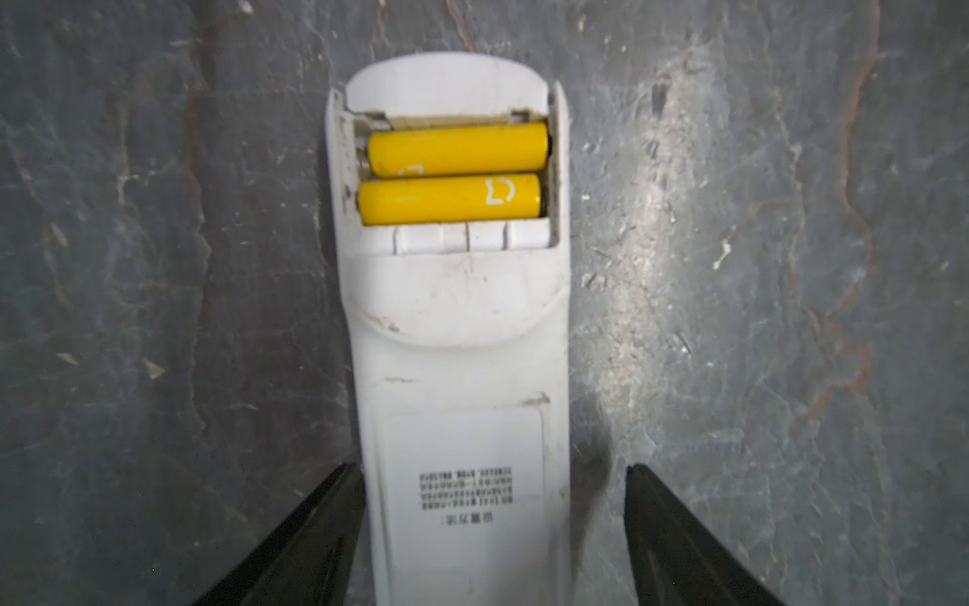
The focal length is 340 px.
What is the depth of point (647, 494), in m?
0.082
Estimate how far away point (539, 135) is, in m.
0.080
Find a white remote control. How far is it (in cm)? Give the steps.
Location: (461, 341)
Opposite edges: (348, 330), (568, 328)
Size in the image = sqrt((568 - 348)**2 + (330 - 328)**2) = 220 px
Real size ~ 5.5 cm
Distance from the camera = focal length * real size / size in the image = 340 * 5.5 / 220 = 8.5 cm
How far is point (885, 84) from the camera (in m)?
0.094
